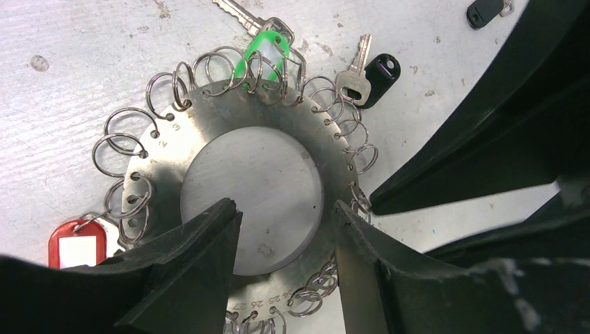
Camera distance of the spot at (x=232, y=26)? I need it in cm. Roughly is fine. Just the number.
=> 17
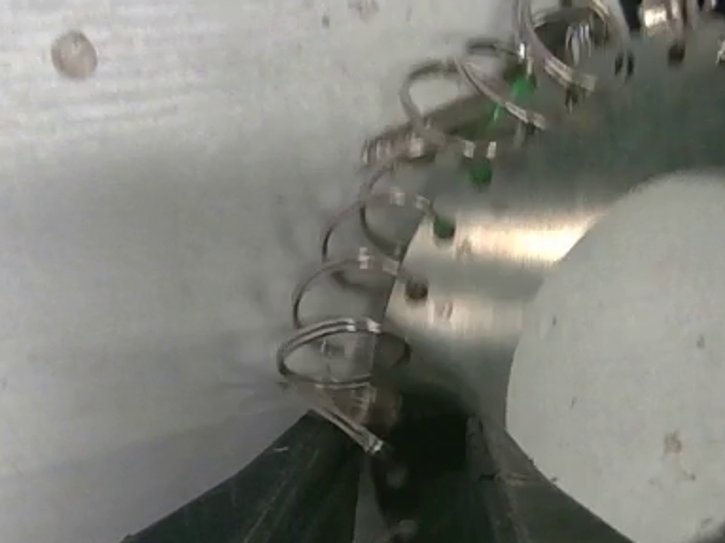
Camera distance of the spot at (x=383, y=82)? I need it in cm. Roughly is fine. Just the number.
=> 15
